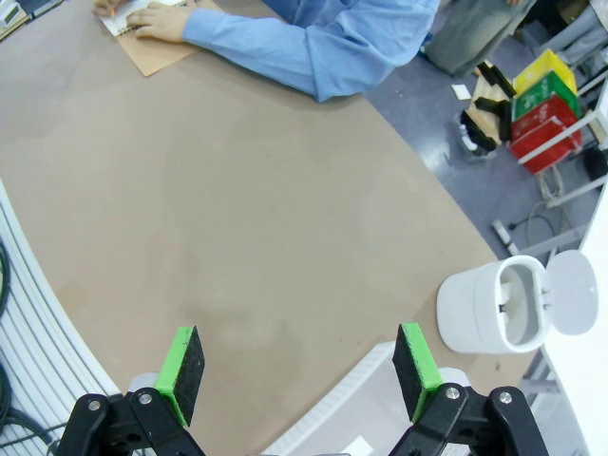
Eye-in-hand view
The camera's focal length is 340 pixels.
Prompt: What's the depth to pixel <334, 139>?
[A] 1.65 meters
[B] 0.95 meters
[C] 0.55 meters
Response: C

Prompt: What's the distance to pixel <112, 275> from the camera position?
[A] 0.41 meters
[B] 0.09 meters
[C] 0.19 meters
[D] 0.87 meters
Response: A

Prompt: How far is pixel <253, 57> from me, looking through this camera?
[A] 0.85 meters
[B] 2.40 meters
[C] 0.50 meters
[D] 1.42 meters
Response: C

Prompt: How far off is pixel <547, 38> from whoever took this picture?
[A] 2.73 meters
[B] 5.95 meters
Response: A

Prompt: In the actual world, pixel <419, 223> is how far from pixel <253, 57>?
[A] 0.09 meters
[B] 0.18 meters
[C] 0.38 meters
Response: C

Prompt: What's the depth of pixel <206, 104> in this frame?
[A] 1.49 meters
[B] 0.87 meters
[C] 0.51 meters
Response: C

Prompt: What is the depth value of pixel <419, 223>?
[A] 0.54 meters
[B] 1.18 meters
Response: A

Prompt: What's the camera's distance to pixel <582, 79>?
[A] 7.98 meters
[B] 2.33 meters
[C] 4.31 meters
[D] 14.79 meters
Response: B

